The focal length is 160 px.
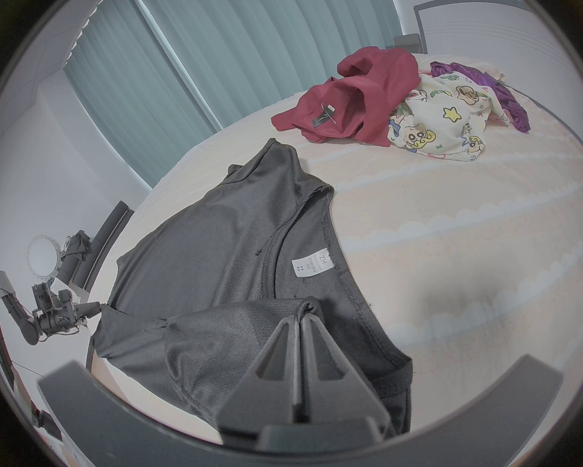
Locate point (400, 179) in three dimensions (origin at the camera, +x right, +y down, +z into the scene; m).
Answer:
(0.117, -0.058, 0.150)

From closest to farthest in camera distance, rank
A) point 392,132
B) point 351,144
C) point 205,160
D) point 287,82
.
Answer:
1. point 392,132
2. point 351,144
3. point 205,160
4. point 287,82

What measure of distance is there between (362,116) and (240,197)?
0.699 feet

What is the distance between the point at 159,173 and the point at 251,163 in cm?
249.8

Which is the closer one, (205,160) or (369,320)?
(369,320)

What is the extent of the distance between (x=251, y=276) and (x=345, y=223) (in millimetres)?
102

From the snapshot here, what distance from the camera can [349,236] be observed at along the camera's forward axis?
14.1 cm

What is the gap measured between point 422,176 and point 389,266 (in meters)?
0.11

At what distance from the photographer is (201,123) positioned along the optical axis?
1.35 meters

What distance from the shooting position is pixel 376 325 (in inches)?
3.53

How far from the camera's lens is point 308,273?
0.434 feet

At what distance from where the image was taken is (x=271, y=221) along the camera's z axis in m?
0.18

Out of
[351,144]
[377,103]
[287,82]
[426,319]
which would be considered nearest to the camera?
[426,319]

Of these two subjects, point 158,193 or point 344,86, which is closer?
point 344,86

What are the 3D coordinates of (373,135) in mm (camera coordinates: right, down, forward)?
(113, -135, 190)

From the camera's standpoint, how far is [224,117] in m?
1.31

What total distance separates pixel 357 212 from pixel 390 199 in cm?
3.6

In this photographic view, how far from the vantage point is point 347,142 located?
230 millimetres

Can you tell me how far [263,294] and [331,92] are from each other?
0.25 metres

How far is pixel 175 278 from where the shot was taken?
0.20m

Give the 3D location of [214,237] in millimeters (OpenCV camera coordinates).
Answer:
(-106, 5, 214)

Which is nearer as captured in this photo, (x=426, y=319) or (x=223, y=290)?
(x=426, y=319)

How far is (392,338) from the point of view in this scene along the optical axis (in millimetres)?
83
